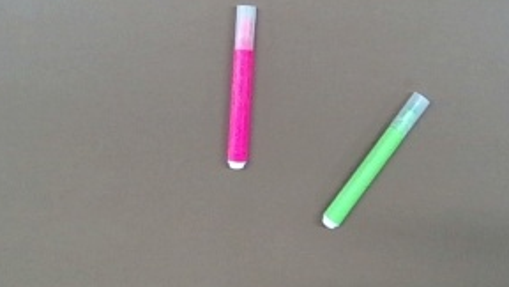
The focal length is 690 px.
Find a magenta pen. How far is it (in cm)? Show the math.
Position in the image: (248, 15)
Edges: (237, 169), (246, 6)
Size in pixels = √((246 - 237)² + (169 - 6)²) = 163 px
True size ≈ 13.3 cm
Depth = focal length × true size / size in pixels = 690 × 13.3 / 163 = 56.3 cm
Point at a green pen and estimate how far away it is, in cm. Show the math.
Position in the image: (416, 105)
Edges: (326, 226), (423, 96)
Size in pixels = √((423 - 326)² + (226 - 96)²) = 162 px
True size ≈ 13.4 cm
Depth = focal length × true size / size in pixels = 690 × 13.4 / 162 = 57.1 cm
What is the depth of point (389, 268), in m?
0.584
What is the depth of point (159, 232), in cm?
58.3
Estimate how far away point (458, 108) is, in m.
0.566
